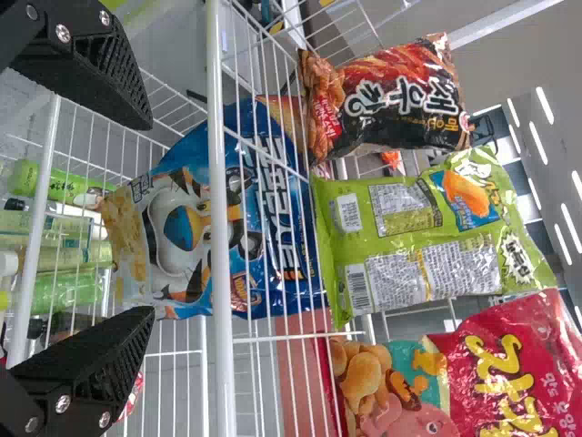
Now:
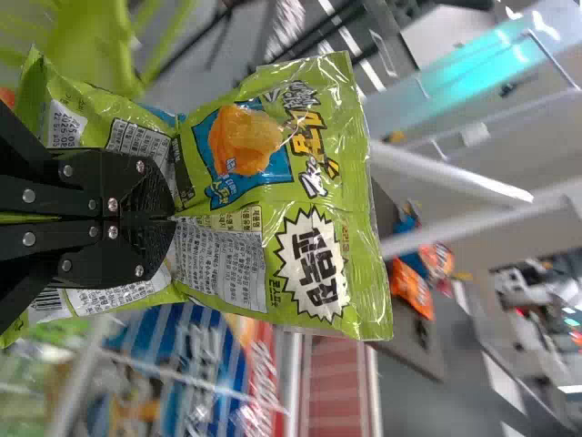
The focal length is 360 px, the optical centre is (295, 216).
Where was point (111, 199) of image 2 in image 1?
moved
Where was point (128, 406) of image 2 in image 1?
[207, 214]
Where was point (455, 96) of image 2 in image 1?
out of view
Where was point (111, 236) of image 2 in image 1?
moved
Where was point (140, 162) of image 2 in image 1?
moved
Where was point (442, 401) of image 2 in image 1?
hidden
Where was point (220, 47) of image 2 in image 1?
out of view
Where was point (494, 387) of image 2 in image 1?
hidden
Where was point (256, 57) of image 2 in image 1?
out of view
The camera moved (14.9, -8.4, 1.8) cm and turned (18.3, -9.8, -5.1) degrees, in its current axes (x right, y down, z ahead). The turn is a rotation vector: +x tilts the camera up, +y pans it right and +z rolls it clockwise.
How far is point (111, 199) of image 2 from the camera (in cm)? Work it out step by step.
Same point in image 1: it moved, so can't triangulate
Depth ≈ 12.4 cm
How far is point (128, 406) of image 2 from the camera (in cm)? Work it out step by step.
Same point in image 1: (207, 214)
Lens distortion: small
Corrected for the turn = (207, 214) rotated by (-18.3, 9.8, 5.1) degrees = (263, 326)
Parallax in x = 263 − 128 = 135 px
Pixels from centre = 263 − 295 = -32 px
Depth = (focal length × move right − pixels from centre × move ahead) / parallax = (360 × 14.9 − (-32) × 1.8) / 135 = (5364 − (-57.6)) / 135 = 5421.6 / 135 = 40.2 cm
